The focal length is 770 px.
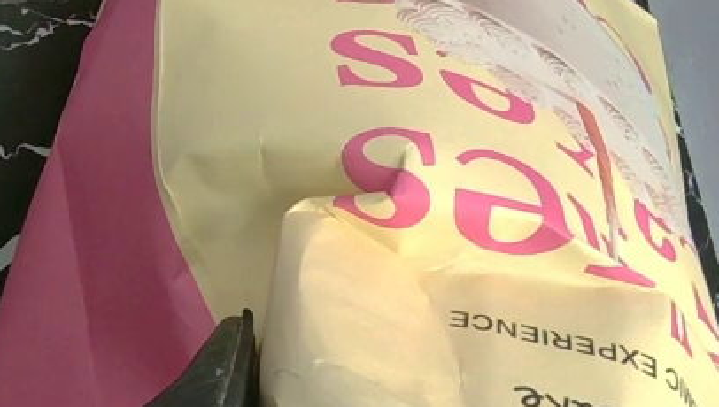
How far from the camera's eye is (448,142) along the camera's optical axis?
15.1 cm

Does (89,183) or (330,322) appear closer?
(330,322)

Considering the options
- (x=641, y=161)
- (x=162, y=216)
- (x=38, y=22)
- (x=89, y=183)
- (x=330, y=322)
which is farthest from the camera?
(x=38, y=22)

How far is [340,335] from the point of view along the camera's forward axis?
0.121 metres

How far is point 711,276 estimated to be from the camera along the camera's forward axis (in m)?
0.576

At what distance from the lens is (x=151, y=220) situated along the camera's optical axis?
148 mm

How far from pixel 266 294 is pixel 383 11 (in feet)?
0.225

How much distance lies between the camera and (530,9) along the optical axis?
199 millimetres

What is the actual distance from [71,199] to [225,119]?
0.049 metres

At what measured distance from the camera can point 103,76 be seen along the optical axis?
0.167 meters

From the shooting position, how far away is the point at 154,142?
0.149 metres

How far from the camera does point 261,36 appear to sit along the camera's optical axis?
159mm

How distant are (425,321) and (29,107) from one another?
219 mm

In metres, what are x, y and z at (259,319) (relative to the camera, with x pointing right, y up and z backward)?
(-0.019, -0.021, -0.139)

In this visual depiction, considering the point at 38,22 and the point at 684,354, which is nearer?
the point at 684,354

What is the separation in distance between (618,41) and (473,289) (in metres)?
0.124

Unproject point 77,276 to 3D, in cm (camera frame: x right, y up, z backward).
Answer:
(-6.6, -1.7, -17.1)

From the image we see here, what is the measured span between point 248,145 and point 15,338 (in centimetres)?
9.8

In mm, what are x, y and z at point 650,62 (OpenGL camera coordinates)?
(89, 43, -252)

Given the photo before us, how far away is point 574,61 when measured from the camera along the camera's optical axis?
20.0cm

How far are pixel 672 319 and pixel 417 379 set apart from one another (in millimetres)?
63

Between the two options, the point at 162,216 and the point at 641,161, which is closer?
the point at 162,216

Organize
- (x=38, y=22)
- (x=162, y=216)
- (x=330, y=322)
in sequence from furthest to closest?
(x=38, y=22), (x=162, y=216), (x=330, y=322)
